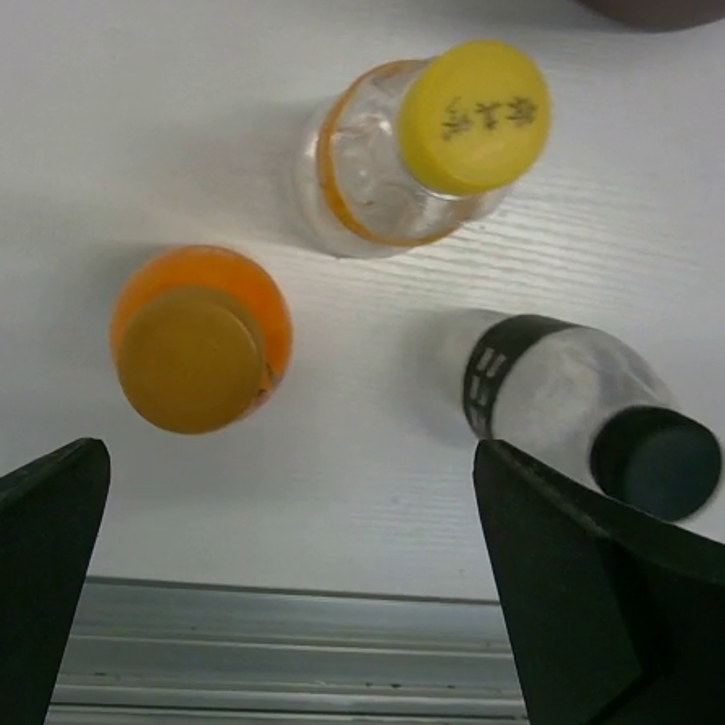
The yellow cap located at x=474, y=124 is roughly 3 centimeters across.
The yellow cap located at x=474, y=124 appears at a camera distance of 14 centimeters.
Relative to the camera, the orange bottle sits at a depth of 17 centimeters.
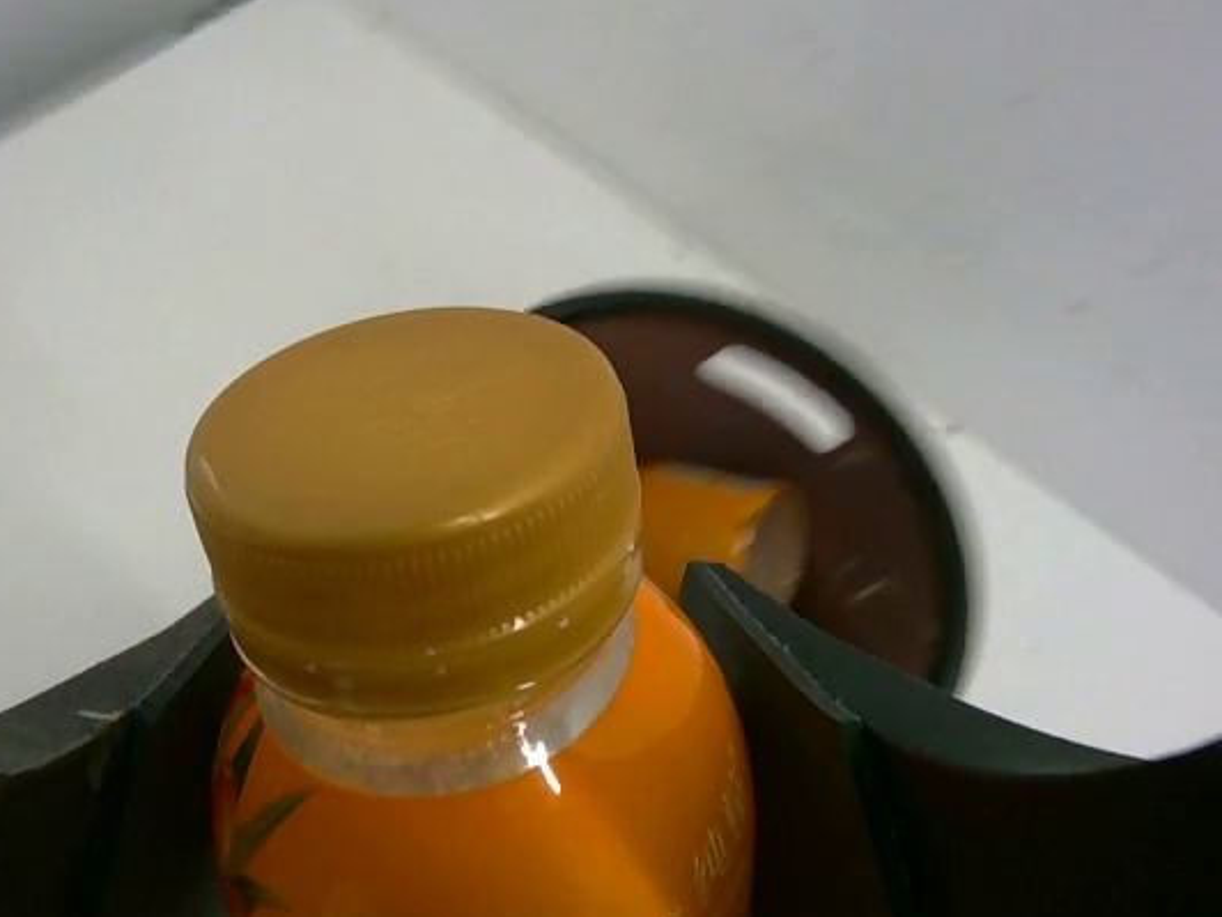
The yellow cap located at x=412, y=486 appears at a camera distance of 8 centimeters.
Relative to the camera, the orange bottle located at x=478, y=784 sits at a depth of 8 centimeters.
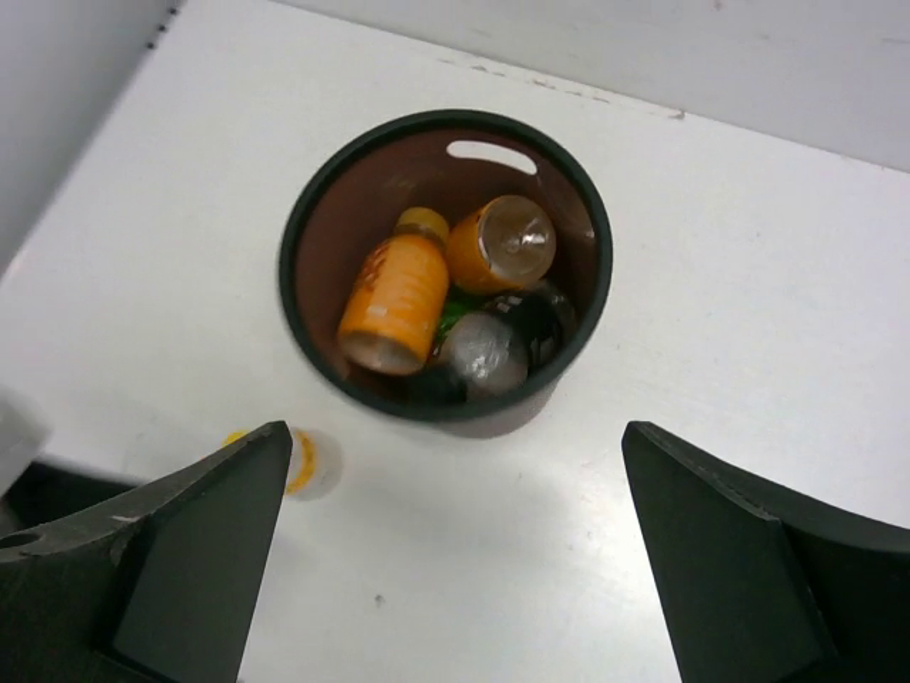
The orange bottle located at x=393, y=312 appears at a camera distance of 37 centimeters.
Relative to the camera, the yellow cap located at x=418, y=216 sits at a depth of 41 centimeters.
